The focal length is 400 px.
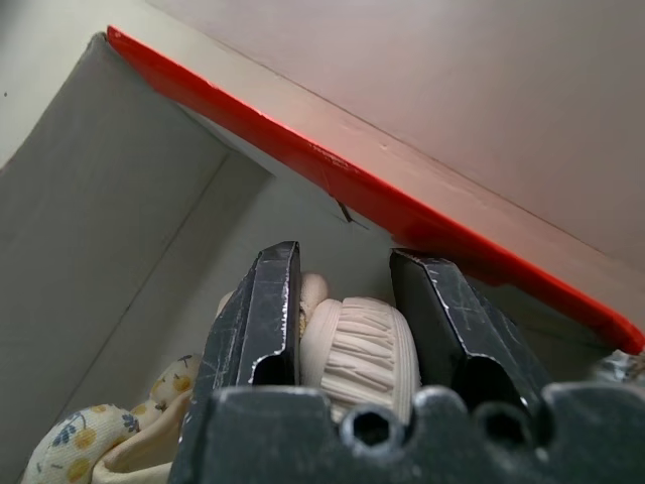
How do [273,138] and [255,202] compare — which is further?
[255,202]

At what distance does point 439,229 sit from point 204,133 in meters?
0.104

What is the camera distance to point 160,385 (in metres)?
0.111

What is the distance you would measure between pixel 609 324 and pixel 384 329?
0.038 meters

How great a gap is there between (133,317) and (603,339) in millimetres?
158

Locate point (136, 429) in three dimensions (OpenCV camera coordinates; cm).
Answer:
(-4.7, 4.8, 10.0)

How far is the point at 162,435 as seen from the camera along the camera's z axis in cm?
9.4

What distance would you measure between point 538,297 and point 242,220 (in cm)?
10.9

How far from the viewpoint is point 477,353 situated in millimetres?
60

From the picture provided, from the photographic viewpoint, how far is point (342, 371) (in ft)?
0.225

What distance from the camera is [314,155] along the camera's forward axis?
7.6 cm

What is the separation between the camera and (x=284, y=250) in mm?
85

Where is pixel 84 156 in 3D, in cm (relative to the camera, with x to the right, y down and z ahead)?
(-7.2, -2.5, 12.0)

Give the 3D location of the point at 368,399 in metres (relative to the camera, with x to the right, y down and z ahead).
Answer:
(0.008, 0.027, 0.066)

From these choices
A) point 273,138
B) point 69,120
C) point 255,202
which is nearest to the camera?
point 273,138

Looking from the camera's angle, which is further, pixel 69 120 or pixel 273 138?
pixel 69 120

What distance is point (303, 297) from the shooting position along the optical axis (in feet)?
0.273

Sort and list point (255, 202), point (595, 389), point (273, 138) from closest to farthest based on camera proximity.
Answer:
1. point (595, 389)
2. point (273, 138)
3. point (255, 202)

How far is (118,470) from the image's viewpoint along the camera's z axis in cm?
8.9

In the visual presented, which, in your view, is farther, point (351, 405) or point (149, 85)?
point (149, 85)

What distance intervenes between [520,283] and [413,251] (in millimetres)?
23

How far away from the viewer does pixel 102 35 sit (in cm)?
10.1

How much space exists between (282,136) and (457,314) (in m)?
0.046
